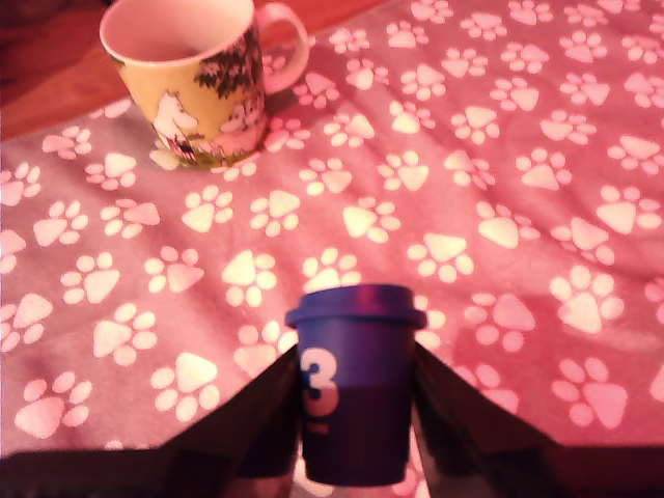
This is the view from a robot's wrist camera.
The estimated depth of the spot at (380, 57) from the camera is 34.3 cm.
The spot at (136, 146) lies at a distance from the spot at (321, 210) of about 13.4 cm.
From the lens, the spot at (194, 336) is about 23.6 cm away.
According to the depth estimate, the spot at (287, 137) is 30.7 cm from the camera.
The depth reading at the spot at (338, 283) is 24.8 cm.
